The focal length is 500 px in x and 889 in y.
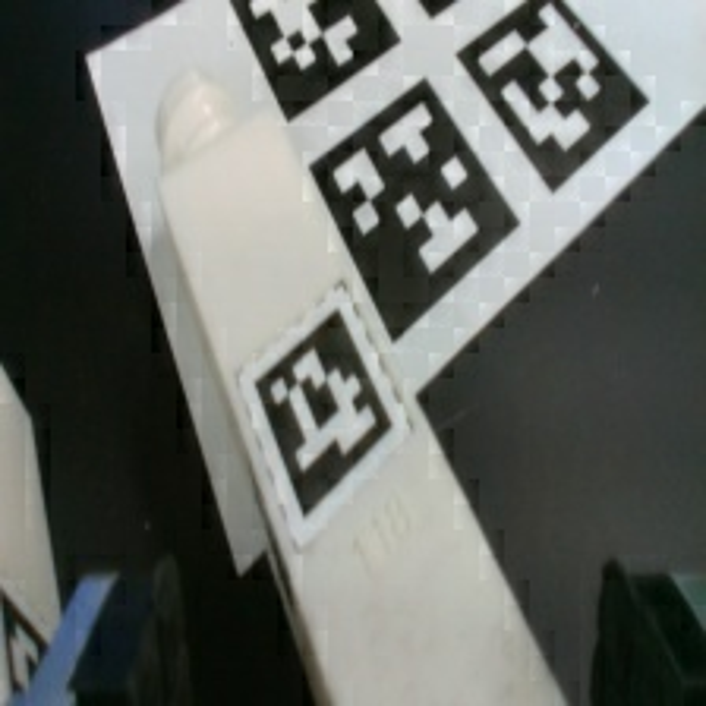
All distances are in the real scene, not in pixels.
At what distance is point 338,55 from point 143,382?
0.095 metres

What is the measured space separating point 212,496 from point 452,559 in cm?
6.4

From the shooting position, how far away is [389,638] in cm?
8.1

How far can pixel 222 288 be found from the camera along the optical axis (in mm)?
107

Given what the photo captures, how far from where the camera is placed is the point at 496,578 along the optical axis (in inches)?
3.33

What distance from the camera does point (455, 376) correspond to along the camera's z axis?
0.441 feet

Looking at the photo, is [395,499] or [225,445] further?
[225,445]

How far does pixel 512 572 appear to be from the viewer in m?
0.116

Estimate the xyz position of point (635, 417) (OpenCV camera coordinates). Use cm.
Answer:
(7.2, 1.0, 13.0)

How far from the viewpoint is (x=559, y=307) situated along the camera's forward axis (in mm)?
142

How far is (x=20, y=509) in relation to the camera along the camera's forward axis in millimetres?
106

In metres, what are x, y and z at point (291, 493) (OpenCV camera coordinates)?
(-0.012, 0.015, 0.090)

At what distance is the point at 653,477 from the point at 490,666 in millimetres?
70

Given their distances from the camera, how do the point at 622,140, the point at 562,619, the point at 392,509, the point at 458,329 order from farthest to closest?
the point at 622,140, the point at 458,329, the point at 562,619, the point at 392,509

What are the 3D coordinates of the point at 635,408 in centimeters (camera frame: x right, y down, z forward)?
(7.3, 0.9, 13.1)

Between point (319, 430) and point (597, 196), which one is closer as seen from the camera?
point (319, 430)

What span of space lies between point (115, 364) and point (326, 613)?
84mm

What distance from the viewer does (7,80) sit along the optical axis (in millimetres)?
178

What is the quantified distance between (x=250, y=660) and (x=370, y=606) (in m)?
0.039

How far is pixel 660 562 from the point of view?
117mm

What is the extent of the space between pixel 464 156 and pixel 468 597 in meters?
0.101

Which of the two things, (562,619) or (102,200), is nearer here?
(562,619)

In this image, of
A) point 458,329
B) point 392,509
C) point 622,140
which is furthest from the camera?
point 622,140
